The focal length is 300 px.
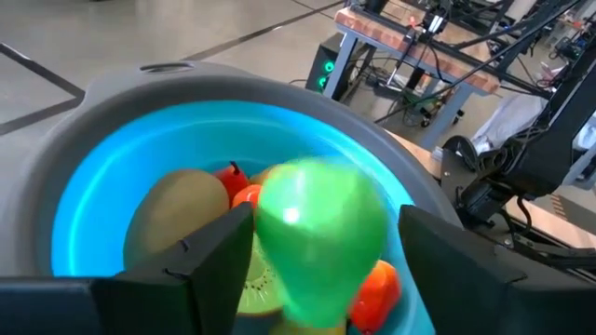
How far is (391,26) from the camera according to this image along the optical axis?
1372 mm

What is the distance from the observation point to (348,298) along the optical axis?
0.11m

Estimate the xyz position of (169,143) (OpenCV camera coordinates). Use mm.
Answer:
(-80, -16, 184)

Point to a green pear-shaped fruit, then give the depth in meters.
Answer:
(321, 228), 0.099 meters

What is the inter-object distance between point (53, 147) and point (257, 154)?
0.12 m

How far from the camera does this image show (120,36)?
2333 millimetres

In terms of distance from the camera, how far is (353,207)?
0.10 metres

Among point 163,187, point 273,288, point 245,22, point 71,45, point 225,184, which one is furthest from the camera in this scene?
point 245,22

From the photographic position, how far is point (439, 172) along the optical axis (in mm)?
590

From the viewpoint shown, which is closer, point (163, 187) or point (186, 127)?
point (163, 187)

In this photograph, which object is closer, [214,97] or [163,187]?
[163,187]

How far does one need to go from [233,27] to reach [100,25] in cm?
119.7

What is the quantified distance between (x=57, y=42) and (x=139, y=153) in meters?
2.59

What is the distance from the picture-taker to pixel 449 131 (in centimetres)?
259.3

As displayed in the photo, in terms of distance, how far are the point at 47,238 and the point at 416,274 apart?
0.13 metres

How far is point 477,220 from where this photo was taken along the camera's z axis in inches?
19.25

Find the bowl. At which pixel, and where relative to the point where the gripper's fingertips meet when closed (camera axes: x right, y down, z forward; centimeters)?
(93,186), offset (-10.6, -1.1, 3.0)

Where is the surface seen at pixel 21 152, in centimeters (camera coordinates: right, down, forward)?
(-125.0, -8.2, 134.3)

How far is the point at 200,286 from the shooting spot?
0.06 metres
